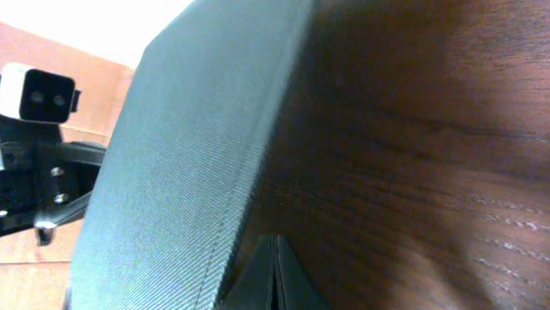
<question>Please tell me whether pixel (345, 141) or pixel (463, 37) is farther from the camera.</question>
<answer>pixel (345, 141)</answer>
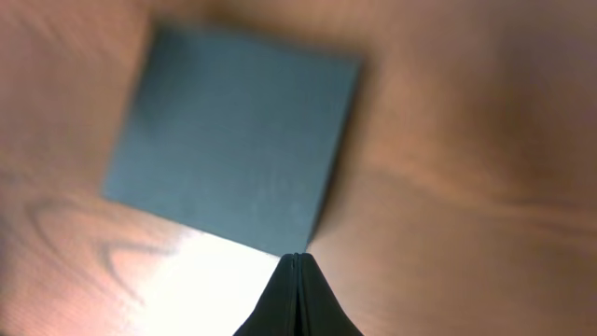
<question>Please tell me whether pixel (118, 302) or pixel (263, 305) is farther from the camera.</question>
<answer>pixel (118, 302)</answer>
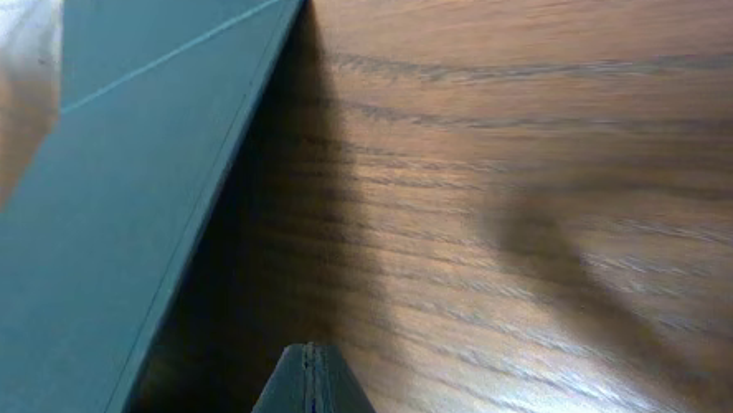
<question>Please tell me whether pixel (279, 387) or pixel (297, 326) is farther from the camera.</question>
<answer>pixel (297, 326)</answer>
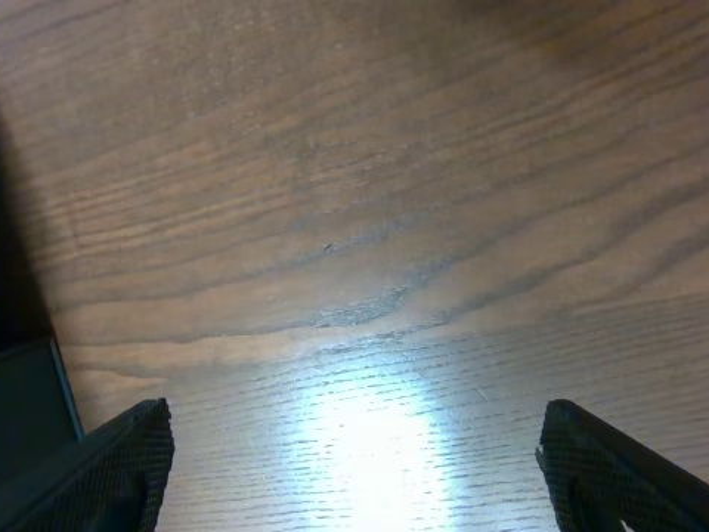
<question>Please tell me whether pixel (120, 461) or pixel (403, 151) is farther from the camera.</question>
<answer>pixel (403, 151)</answer>
